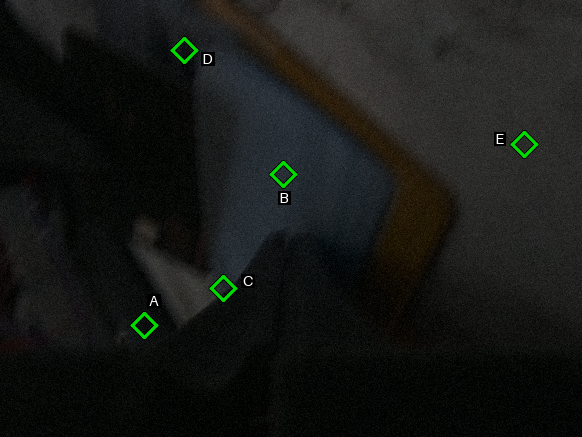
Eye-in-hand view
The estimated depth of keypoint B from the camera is 0.147 m.
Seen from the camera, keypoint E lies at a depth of 0.094 m.
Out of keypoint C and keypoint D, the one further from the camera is keypoint C.
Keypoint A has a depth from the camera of 0.368 m.
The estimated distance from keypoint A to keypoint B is 0.250 m.
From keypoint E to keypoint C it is 0.127 m.
